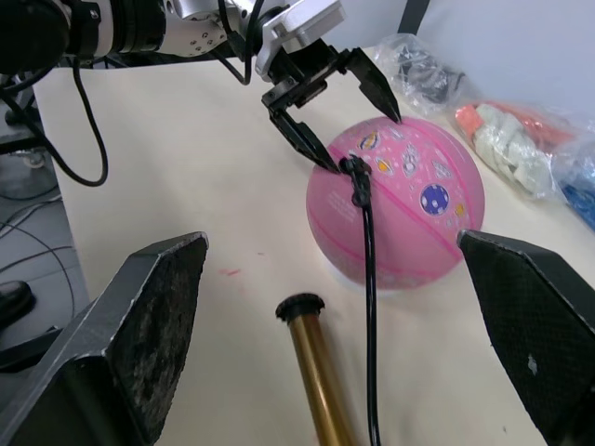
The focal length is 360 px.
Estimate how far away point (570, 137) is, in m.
0.598
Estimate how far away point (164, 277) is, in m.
0.072
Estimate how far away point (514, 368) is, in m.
0.076
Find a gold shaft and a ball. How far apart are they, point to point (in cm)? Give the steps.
Gold shaft: pixel (331, 422), depth ≈ 27.3 cm
Ball: pixel (426, 180), depth ≈ 29.8 cm
Difference in the image plane ≈ 20.3 cm
Depth difference = 29.8 − 27.3 = 2.5 cm
Straight-line distance = √(difference in the image plane² + depth difference²) = √(20.3² + 2.5²) = 20.5 cm
